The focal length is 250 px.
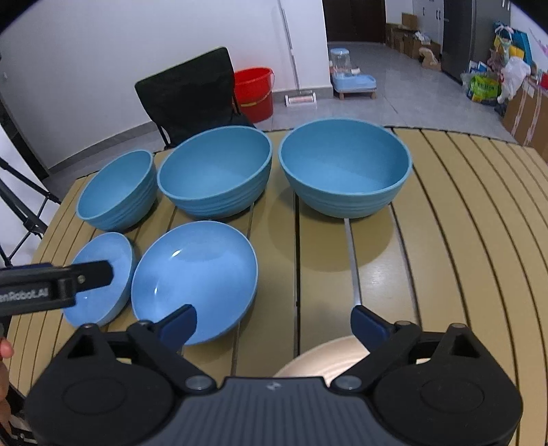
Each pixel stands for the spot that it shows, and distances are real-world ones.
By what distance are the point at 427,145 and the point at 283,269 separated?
0.328m

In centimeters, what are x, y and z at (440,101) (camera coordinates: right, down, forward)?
(127.6, -113.3, 139.8)

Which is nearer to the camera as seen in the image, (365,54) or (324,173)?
(324,173)

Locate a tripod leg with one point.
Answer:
(24, 206)

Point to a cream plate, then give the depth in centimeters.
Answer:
(329, 357), 18.6 centimeters

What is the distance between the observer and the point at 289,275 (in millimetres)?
264

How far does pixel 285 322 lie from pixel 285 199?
161 millimetres

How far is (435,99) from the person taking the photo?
1413mm

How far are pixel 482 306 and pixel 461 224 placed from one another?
0.361ft

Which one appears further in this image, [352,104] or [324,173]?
[352,104]

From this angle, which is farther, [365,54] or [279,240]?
[365,54]

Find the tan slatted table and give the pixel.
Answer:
(462, 240)

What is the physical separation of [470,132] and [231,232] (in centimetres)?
172.5

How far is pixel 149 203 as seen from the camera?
0.333 metres

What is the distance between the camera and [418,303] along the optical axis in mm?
219

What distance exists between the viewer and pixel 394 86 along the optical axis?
1.560 metres

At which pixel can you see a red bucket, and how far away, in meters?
(255,93), 1.238 meters

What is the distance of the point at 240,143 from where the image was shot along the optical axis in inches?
12.88

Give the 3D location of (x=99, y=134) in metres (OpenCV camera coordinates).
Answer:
(-1.510, -0.987, 1.651)

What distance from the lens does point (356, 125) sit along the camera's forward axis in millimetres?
284

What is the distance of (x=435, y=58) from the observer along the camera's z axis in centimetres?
178.0
